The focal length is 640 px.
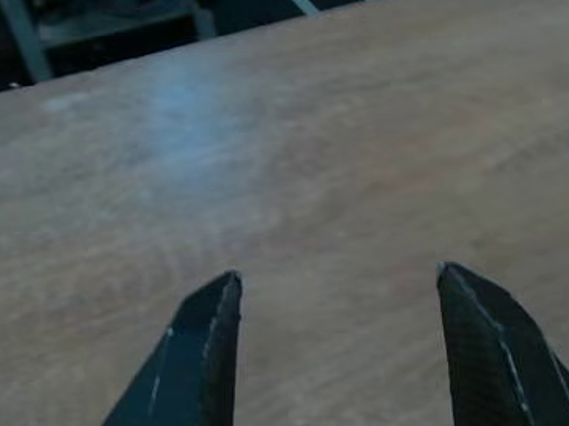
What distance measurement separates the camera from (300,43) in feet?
1.45

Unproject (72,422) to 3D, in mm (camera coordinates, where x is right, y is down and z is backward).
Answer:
(-80, 79, -244)

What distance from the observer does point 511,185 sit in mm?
314

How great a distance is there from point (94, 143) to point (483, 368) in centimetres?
33.5

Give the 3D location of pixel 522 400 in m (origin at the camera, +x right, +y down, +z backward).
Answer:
(0.027, 0.021, -0.072)

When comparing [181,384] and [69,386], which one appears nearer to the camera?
[181,384]

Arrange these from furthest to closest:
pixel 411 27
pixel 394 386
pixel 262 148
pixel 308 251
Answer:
pixel 411 27 → pixel 262 148 → pixel 308 251 → pixel 394 386

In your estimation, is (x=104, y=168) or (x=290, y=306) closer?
(x=290, y=306)

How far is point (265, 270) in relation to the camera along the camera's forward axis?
0.29 m

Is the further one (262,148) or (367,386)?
(262,148)

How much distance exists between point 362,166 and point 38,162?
18.9 cm

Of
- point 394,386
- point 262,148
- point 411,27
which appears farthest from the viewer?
point 411,27

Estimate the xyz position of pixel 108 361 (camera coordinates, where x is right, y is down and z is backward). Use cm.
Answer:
(-7.1, 6.1, -26.3)

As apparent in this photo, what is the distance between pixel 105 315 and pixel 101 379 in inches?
1.29

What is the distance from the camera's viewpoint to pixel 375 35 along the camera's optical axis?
0.44 meters

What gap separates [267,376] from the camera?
24.8 cm

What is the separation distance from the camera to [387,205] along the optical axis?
0.31m

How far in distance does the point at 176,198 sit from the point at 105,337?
9.0cm

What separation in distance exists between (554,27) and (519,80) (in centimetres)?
7.4

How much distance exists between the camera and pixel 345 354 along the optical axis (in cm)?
25.2

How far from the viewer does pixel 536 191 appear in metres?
0.31

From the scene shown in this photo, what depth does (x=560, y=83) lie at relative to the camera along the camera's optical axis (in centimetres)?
37.3

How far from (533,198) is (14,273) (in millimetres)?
252
